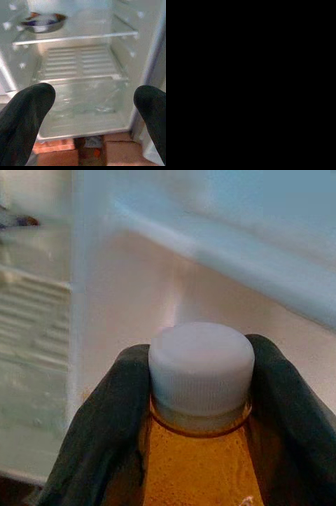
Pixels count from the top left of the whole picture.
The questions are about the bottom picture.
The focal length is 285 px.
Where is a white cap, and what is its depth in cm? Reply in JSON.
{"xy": [201, 362], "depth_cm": 6.8}
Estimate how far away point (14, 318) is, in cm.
53.4
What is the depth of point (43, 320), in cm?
54.9
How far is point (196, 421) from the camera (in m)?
0.071
